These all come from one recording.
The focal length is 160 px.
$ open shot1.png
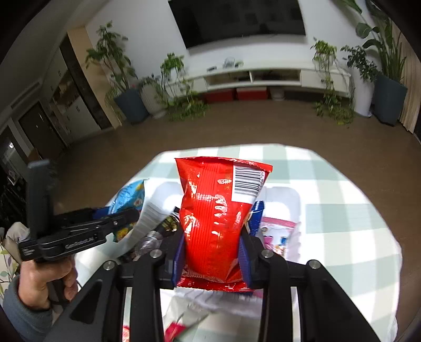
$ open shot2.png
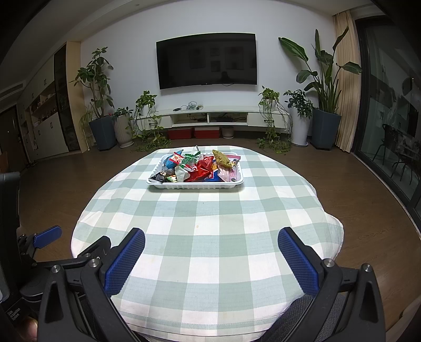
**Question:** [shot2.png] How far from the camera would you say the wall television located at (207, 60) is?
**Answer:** About 1.73 m from the camera.

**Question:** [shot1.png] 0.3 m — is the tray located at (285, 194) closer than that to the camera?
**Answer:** yes

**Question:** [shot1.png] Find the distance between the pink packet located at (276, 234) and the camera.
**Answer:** Depth: 0.19 m.

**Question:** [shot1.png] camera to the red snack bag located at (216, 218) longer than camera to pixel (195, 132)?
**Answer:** no

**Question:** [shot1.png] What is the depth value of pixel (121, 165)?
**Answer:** 1.52 m from the camera.

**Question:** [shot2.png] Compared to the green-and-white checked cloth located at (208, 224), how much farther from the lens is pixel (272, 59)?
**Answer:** Around 1.28 m, I think.

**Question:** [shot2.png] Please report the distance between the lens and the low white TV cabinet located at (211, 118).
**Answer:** 2.08 m or so.

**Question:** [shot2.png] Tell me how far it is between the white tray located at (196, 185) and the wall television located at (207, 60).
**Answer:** Roughly 2.11 m.

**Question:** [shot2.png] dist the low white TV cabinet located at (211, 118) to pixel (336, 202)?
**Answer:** It's about 1.81 m.

